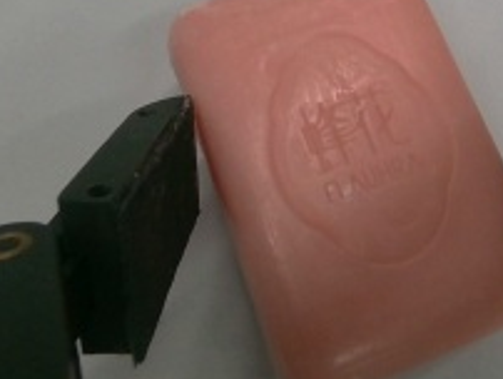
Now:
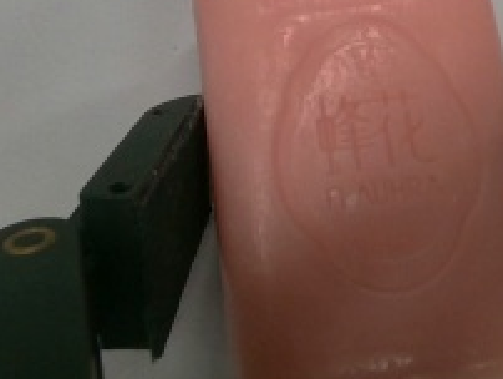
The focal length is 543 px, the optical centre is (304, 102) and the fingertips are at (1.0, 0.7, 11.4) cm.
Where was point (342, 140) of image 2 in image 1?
[327, 141]
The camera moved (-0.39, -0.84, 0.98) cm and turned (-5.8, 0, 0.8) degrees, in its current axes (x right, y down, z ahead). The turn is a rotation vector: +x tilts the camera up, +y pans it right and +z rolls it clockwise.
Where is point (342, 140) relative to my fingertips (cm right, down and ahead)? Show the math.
Match in image 1: (327, 141)
Lens distortion: small
With the camera's turn undone = (327, 141) rotated by (5.8, 0, -0.8) degrees = (327, 86)
Disparity in y = 86 - 140 = -54 px
Pixels from centre = 86 - 102 = -16 px
Depth = (focal length · move down - pixels from centre · move ahead) / disparity = (543 · (-0.84) - (-16) · 0.98) / (-54) = (-456.12 - (-15.68)) / (-54) = -440.44 / (-54) = 8.2 cm
Right of the camera = (x - centre x) · depth / focal length = (342 - 304) · 8.2 / 543 = 0.6 cm
Down from the camera = (y - centre y) · depth / focal length = (140 - 102) · 8.2 / 543 = 0.6 cm
Offset = (right, down, depth) - fingertips = (0.6, 0.6, 8.2) - (1.0, 0.7, 11.4) = (-0.4, -0.1, -3.2) cm
Would closing now pinch that exact spot? maybe
